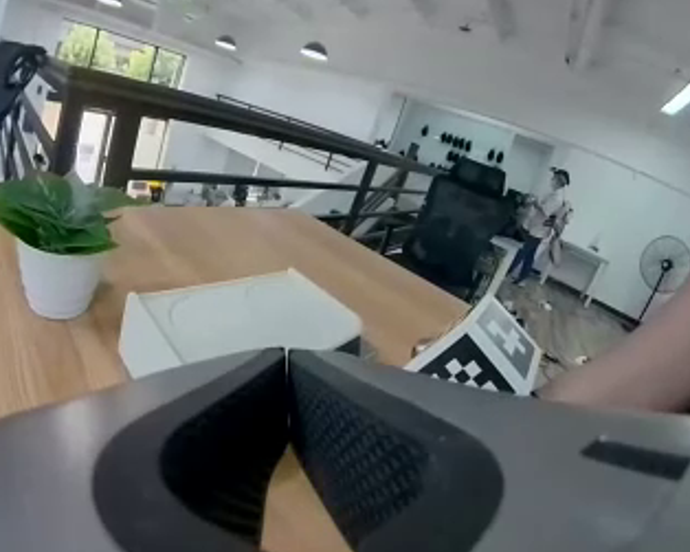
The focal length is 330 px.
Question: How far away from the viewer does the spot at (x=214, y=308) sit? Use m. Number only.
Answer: 0.35

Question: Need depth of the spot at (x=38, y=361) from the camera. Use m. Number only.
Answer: 0.26

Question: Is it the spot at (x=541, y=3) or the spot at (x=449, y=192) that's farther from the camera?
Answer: spot at (x=541, y=3)

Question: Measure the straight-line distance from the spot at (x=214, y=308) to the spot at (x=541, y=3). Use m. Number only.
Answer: 5.19

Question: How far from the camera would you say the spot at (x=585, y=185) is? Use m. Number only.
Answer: 4.55

